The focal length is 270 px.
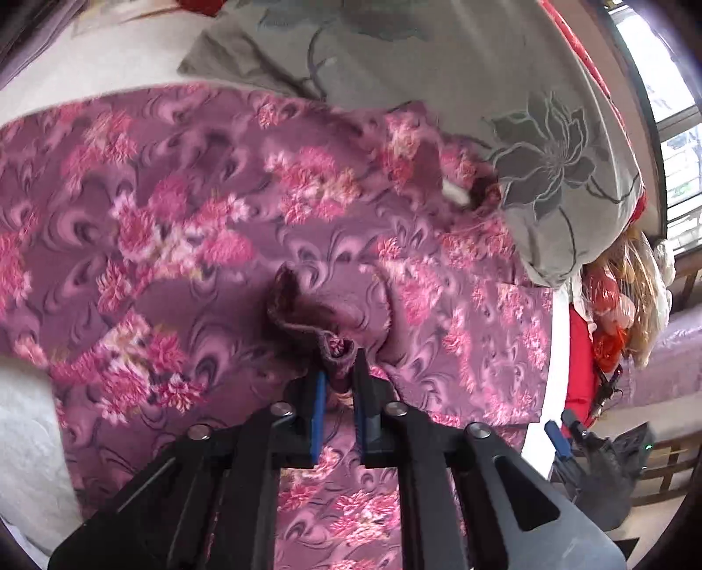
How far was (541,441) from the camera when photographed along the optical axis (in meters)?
0.29

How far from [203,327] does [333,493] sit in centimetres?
11.0

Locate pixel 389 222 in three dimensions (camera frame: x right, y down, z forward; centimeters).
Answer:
(3.3, -4.3, 17.3)

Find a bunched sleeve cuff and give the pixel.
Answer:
[325, 325]

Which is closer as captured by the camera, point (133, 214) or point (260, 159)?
point (133, 214)

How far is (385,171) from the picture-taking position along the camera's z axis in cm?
16.5

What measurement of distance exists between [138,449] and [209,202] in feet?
0.41

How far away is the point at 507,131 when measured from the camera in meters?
0.18

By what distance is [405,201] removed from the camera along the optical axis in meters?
0.18

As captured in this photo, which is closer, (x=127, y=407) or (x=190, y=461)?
(x=190, y=461)

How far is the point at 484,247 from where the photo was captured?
232 mm

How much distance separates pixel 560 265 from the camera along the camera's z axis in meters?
0.31

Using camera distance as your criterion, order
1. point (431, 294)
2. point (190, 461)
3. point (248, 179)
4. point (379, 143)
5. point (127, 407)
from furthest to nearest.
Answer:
point (431, 294) > point (379, 143) > point (248, 179) > point (127, 407) > point (190, 461)

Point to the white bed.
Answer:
[26, 439]

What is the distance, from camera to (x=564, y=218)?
0.24m

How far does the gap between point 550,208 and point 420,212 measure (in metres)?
0.20

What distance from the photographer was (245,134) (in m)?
0.13

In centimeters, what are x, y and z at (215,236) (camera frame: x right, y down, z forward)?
(-6.0, -2.5, 11.9)

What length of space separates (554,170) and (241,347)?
0.33 m
